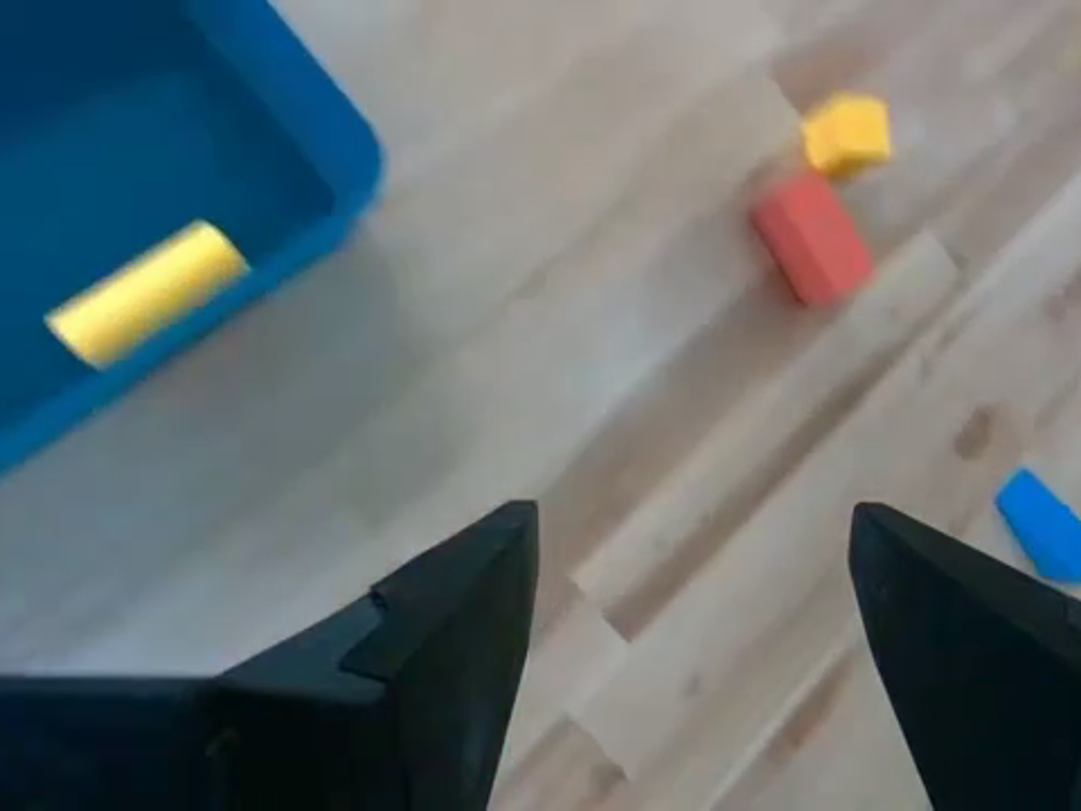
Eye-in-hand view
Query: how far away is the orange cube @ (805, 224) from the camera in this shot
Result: approx. 0.350 meters
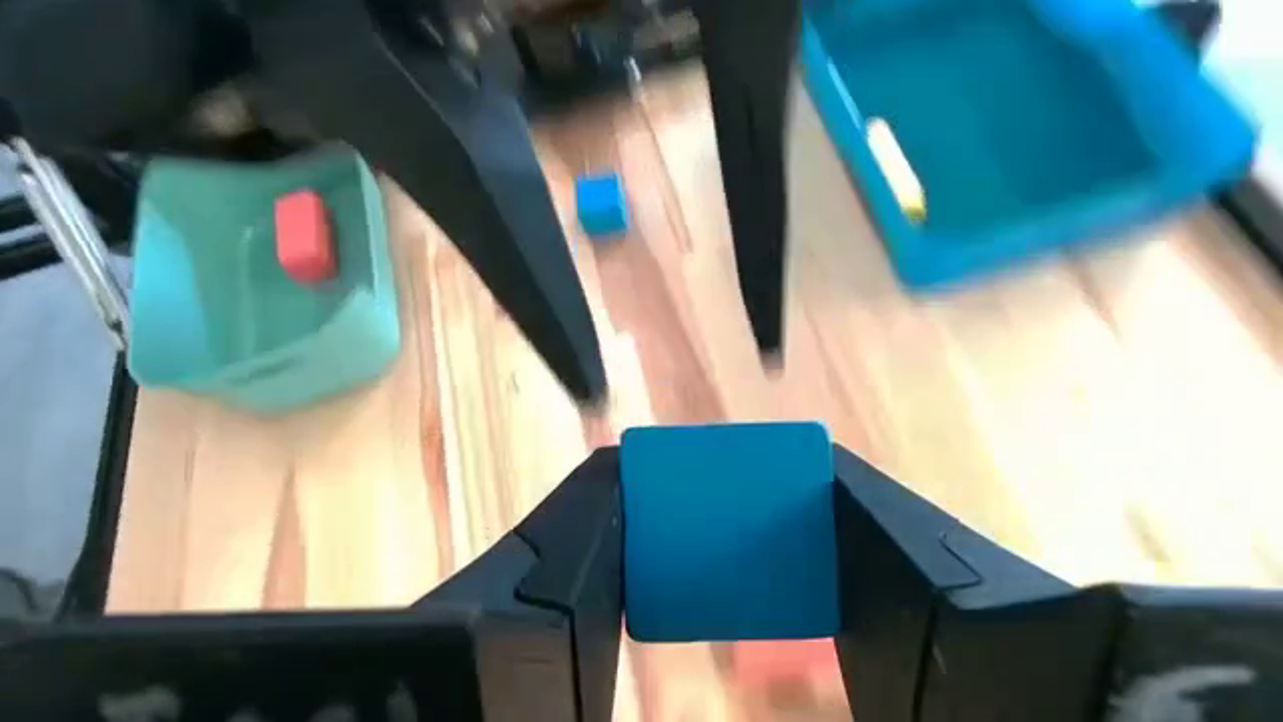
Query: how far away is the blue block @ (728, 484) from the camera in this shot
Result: approx. 0.093 meters
